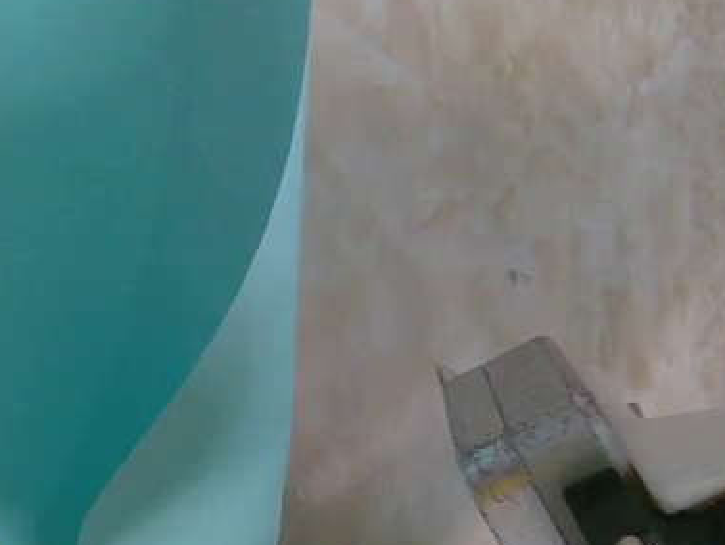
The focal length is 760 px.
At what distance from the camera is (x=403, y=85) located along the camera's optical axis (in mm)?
212

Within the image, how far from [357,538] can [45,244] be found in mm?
109

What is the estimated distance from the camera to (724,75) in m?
0.461

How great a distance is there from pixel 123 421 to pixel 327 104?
93 millimetres

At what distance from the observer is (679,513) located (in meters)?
0.100

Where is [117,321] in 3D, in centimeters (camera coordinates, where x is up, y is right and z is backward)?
(-0.9, -4.4, -13.6)

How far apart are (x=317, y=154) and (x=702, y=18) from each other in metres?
0.337

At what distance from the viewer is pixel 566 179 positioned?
289mm

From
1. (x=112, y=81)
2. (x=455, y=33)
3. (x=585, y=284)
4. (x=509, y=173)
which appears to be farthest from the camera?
(x=585, y=284)

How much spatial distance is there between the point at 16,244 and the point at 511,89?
179 millimetres

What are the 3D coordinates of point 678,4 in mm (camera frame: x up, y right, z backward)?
(139, 164, -396)

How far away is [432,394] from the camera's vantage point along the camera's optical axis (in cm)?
21.7

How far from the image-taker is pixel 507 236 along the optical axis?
25.2 centimetres

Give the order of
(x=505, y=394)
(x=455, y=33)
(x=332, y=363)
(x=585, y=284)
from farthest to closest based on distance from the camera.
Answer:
(x=585, y=284)
(x=455, y=33)
(x=332, y=363)
(x=505, y=394)

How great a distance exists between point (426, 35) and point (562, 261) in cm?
10.6

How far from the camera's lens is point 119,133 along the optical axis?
13.6 cm

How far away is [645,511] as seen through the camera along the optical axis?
0.317 feet

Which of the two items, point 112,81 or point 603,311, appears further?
point 603,311

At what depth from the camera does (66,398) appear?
0.430ft

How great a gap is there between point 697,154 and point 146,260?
1.180 feet

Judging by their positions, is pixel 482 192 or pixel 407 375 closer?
pixel 407 375

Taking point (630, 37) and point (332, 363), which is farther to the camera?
point (630, 37)

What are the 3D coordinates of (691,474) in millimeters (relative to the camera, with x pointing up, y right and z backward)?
(-28, 45, -101)
